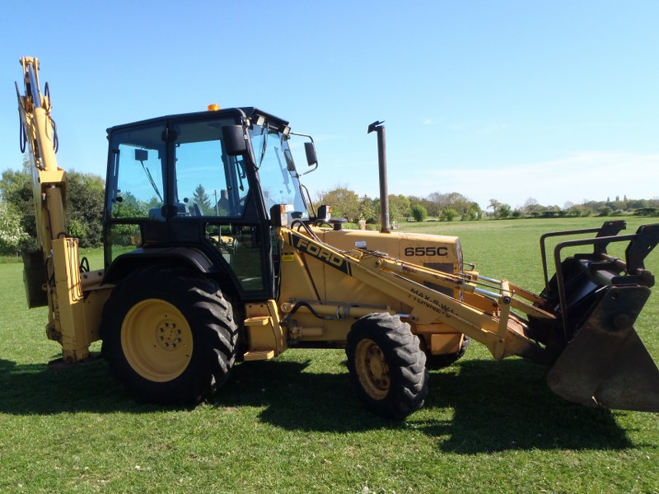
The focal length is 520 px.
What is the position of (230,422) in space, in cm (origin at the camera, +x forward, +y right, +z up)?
(482, -93, -164)

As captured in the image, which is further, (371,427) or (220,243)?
(220,243)

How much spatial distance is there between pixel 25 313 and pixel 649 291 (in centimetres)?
1311

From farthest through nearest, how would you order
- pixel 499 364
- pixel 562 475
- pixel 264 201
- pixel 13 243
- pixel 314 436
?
pixel 13 243 > pixel 499 364 > pixel 264 201 > pixel 314 436 > pixel 562 475

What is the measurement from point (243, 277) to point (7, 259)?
40.7 meters

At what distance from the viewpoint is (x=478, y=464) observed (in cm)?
386

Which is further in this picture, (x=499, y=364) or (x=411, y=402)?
(x=499, y=364)

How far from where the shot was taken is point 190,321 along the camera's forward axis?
16.9 ft

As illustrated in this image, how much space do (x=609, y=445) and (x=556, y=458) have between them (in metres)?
0.53

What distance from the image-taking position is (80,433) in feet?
15.5

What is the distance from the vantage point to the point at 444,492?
3535mm

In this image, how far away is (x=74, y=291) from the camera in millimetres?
5668

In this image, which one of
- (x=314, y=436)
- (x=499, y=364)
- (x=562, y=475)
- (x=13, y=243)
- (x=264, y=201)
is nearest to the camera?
(x=562, y=475)

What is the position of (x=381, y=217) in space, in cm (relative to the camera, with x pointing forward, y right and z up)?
(618, 63, 35)

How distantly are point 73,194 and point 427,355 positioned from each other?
4148 centimetres

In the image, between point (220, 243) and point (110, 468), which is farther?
point (220, 243)

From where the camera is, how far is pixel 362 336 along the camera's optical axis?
4.85m

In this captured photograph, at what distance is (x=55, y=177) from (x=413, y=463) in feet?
17.6

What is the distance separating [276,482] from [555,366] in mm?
2454

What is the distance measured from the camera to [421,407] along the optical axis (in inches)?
192

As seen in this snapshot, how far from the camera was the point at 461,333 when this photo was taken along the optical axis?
5520mm

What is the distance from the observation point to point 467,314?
4.99 metres

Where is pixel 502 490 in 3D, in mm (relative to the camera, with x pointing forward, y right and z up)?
(3527, 1180, -1664)
